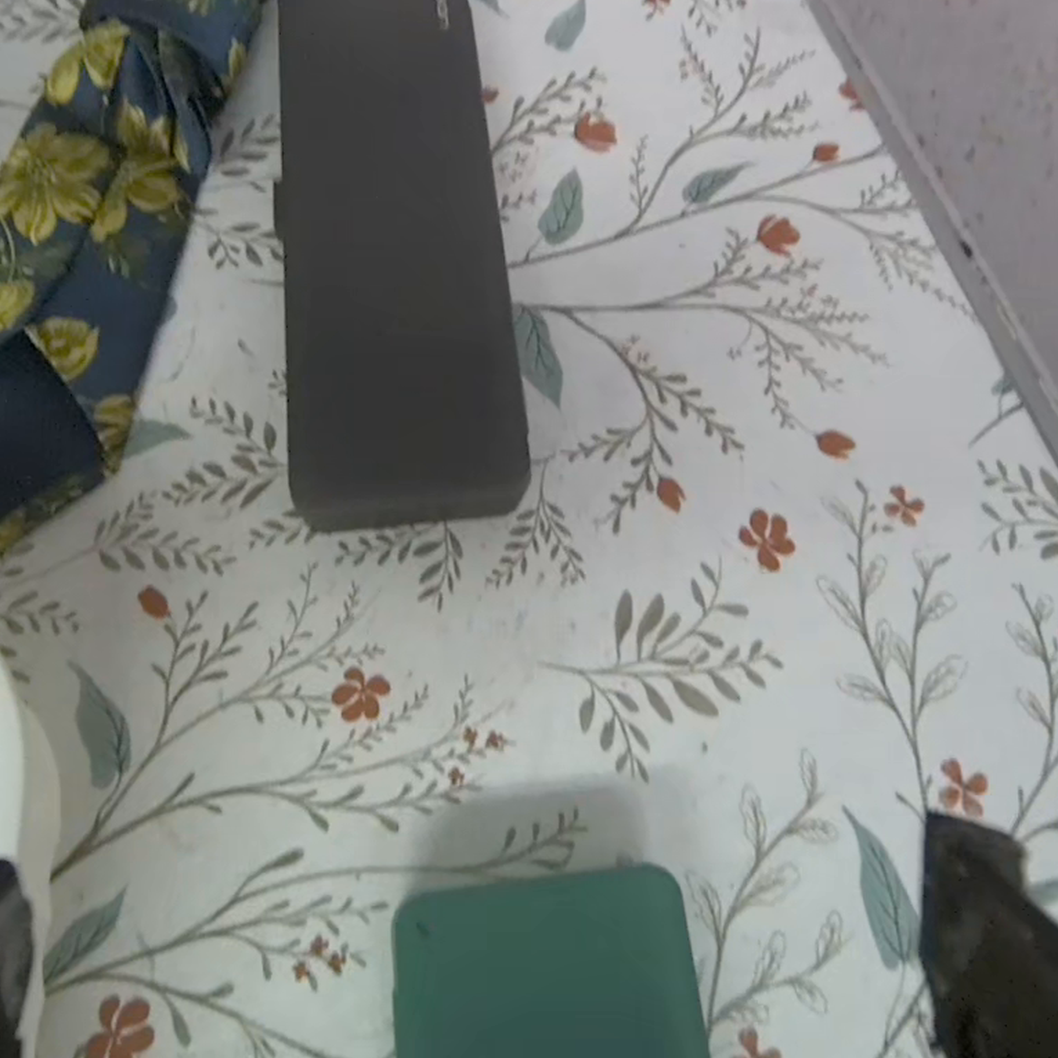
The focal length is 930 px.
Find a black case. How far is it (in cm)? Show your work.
Location: (398, 307)
Opposite edges: (284, 246), (501, 234)
Size in the image = sqrt((501 - 284)**2 + (246 - 234)**2) = 217 px
True size ~ 6.8 cm
Depth = focal length * true size / size in the image = 930 * 6.8 / 217 = 29.1 cm
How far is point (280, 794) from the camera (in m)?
0.246
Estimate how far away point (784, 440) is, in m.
0.295
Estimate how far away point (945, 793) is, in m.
0.255
